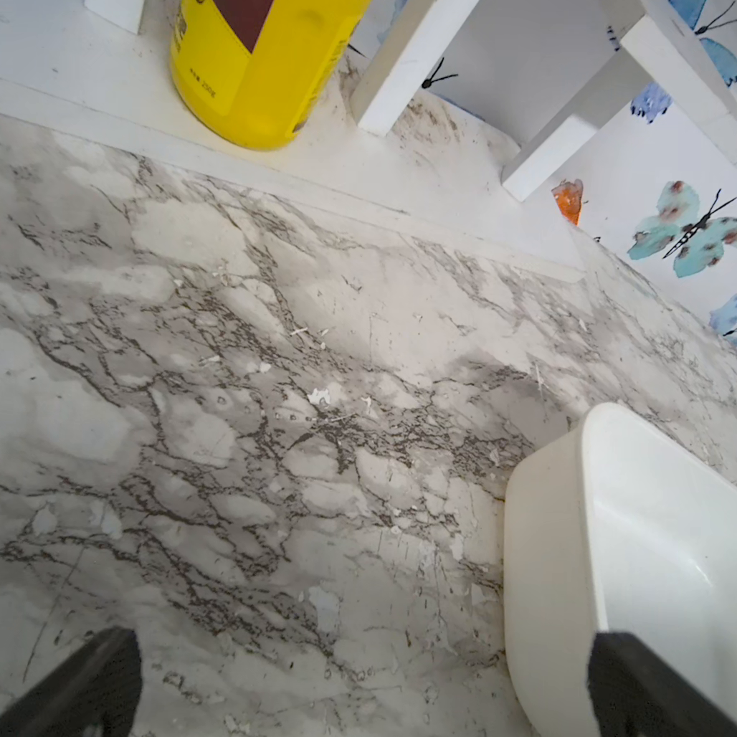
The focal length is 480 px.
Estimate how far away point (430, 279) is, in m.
0.326
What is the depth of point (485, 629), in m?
0.235
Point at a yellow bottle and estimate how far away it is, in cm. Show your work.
Pixel: (273, 3)
Edges: (180, 11), (342, 49)
Apparent span = √((342 - 180)² + (49 - 11)²) = 166 px
True span ≈ 7.3 cm
Distance = focal length × true span / apparent span = 480 × 7.3 / 166 = 21.1 cm
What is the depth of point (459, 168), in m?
0.376
